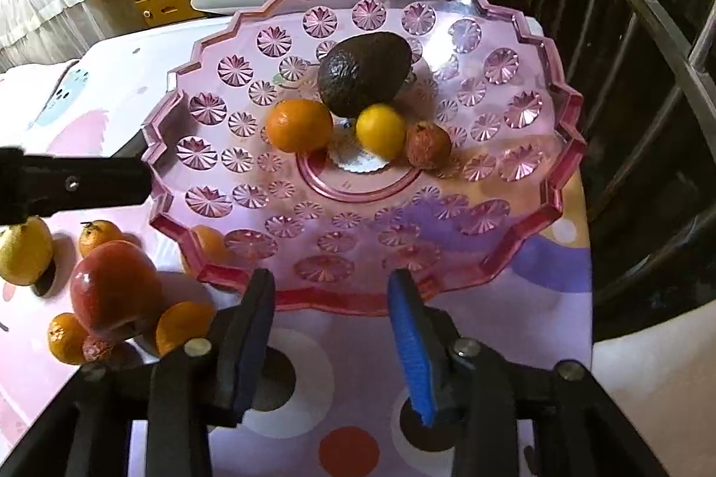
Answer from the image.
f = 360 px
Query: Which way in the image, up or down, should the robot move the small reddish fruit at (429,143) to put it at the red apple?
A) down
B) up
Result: A
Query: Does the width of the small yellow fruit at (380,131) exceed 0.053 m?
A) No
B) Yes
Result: A
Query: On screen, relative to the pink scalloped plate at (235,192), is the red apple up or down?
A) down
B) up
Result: A
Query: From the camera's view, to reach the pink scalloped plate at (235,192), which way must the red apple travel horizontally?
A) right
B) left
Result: A
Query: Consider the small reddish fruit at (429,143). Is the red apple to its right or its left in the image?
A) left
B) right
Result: A
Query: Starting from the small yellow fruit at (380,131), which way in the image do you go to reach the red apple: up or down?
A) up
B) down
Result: B
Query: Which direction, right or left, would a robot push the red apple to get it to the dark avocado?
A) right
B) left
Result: A
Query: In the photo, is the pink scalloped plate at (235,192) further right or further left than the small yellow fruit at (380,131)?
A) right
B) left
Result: B
